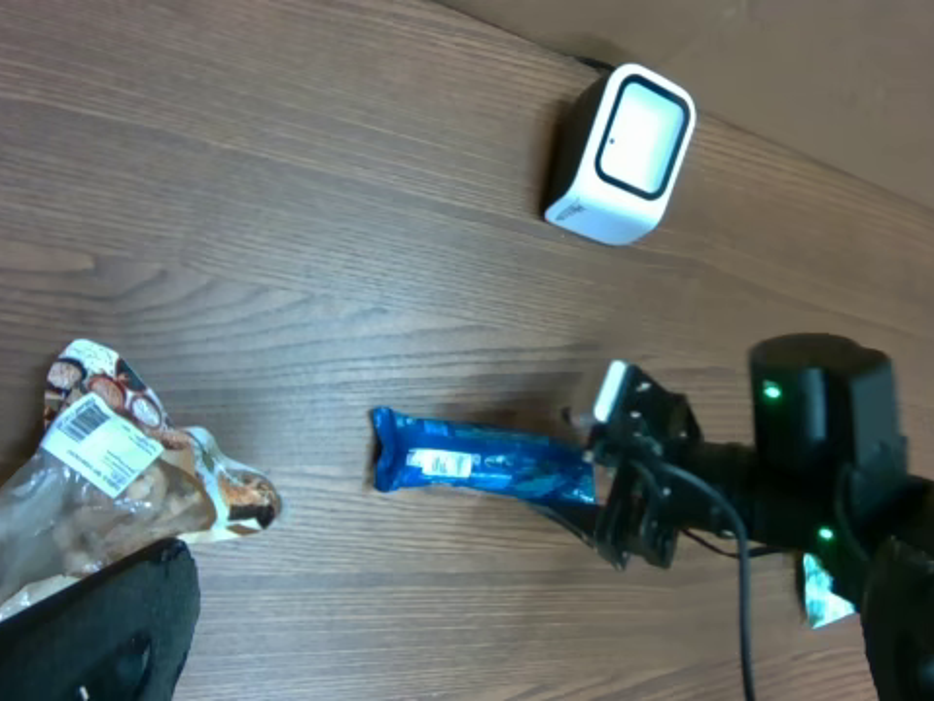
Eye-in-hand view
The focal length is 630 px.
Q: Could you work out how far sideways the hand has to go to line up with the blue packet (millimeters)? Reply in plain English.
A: 50 millimetres left to line up with the blue packet.
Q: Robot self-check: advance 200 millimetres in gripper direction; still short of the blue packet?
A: yep
